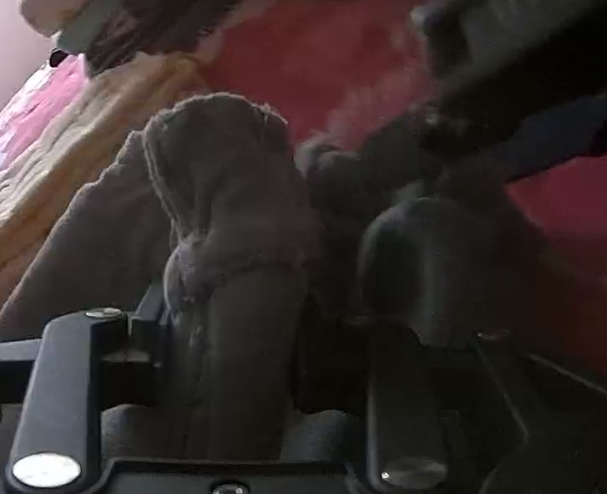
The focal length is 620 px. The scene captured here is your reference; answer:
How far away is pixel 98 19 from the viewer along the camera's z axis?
49.6 centimetres

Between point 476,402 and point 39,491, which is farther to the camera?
point 476,402

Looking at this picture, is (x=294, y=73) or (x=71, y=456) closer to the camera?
(x=71, y=456)

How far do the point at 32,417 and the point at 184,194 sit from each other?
58 millimetres

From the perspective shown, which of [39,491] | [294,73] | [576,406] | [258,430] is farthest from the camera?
[294,73]

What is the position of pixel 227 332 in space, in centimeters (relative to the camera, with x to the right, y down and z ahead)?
(-1.3, 1.5, 10.6)

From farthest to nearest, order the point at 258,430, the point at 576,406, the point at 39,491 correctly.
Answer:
the point at 258,430 → the point at 576,406 → the point at 39,491

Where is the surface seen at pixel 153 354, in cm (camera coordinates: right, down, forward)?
(-2.5, 1.9, 10.4)

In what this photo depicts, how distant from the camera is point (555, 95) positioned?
0.328ft

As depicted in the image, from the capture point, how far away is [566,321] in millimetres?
163

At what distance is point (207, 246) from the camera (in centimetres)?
11.1

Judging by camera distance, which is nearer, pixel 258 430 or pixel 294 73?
pixel 258 430

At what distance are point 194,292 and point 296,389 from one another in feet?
0.08

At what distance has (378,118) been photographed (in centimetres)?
27.9

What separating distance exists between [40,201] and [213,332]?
12.29 inches

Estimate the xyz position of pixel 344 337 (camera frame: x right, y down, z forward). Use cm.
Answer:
(0.7, 1.5, 10.5)

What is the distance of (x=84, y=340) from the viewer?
0.09 meters

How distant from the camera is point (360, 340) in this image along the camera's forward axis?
0.10 m

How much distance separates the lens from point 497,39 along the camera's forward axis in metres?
0.09

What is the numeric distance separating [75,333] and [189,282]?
24 millimetres

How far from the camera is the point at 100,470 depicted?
6.5cm

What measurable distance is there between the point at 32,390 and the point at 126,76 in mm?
375

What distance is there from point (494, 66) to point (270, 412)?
0.07 m
